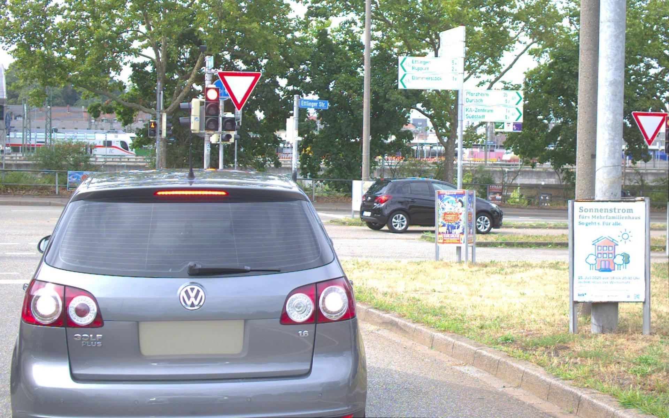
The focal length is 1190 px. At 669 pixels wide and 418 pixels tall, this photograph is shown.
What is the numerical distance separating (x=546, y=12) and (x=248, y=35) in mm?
11731

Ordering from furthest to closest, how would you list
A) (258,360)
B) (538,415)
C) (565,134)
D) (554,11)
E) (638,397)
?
(565,134) → (554,11) → (538,415) → (638,397) → (258,360)

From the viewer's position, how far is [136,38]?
46955 mm

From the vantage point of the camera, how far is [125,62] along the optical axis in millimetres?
43577

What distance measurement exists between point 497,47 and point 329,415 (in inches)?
1854

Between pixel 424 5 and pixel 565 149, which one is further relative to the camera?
pixel 565 149

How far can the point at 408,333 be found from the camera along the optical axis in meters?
11.4

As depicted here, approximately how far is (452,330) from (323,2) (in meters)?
37.9

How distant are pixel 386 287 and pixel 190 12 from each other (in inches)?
1158

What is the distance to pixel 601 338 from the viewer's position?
1016cm

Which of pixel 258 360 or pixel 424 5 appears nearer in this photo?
pixel 258 360

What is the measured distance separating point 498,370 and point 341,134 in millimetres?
38343

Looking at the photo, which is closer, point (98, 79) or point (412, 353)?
point (412, 353)

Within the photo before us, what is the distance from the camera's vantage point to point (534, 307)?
41.8ft

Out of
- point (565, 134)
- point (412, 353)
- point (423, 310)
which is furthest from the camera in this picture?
point (565, 134)

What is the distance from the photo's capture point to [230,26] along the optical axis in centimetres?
4172

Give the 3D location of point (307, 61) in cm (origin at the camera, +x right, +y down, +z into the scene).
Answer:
(-95, -536, 4496)

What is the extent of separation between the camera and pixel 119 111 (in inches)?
1859

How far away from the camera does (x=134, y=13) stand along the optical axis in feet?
150

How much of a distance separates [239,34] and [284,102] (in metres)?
4.67

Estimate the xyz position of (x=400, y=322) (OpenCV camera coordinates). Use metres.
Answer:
(0.67, 1.14, 11.69)

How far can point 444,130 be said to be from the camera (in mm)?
50286

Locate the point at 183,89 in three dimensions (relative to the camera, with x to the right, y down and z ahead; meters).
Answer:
(-6.00, -4.62, 48.16)
